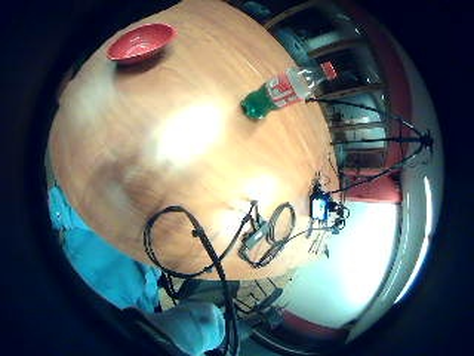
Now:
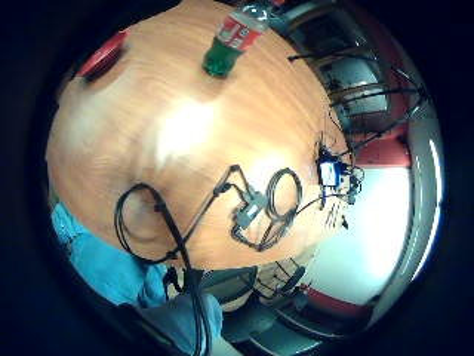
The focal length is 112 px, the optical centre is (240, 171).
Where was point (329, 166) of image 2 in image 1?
[320, 204]
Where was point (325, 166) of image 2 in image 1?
[316, 203]
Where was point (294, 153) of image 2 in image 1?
[294, 190]
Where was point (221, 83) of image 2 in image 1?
[253, 126]
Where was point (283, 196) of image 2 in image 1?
[280, 225]
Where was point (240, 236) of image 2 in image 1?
[245, 255]
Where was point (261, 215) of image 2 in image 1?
[262, 240]
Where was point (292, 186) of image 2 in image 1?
[288, 217]
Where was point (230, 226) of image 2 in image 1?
[239, 246]
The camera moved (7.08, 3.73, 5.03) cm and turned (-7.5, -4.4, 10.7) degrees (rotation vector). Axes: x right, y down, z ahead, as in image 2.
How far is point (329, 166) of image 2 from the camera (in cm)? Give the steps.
Same point in image 1: (320, 204)
Lens distortion: too large to triangulate
Depth by eye ≈ 39.5 cm
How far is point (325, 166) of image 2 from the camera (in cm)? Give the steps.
Same point in image 1: (316, 203)
Lens distortion: too large to triangulate
Depth by eye ≈ 40.4 cm
